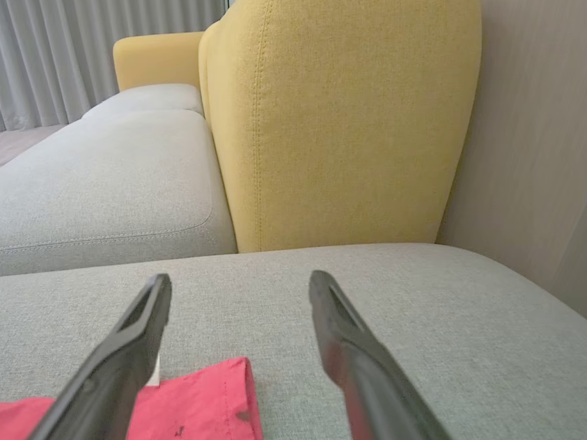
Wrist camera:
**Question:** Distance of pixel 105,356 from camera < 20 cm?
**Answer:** yes

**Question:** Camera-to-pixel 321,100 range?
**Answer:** ~42.3 cm

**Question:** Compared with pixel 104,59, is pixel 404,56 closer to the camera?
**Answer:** yes

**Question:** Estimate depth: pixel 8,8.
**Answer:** ~271.2 cm

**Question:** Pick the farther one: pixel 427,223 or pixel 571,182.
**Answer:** pixel 427,223

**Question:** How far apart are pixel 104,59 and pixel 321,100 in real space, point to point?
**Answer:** ~346.8 cm

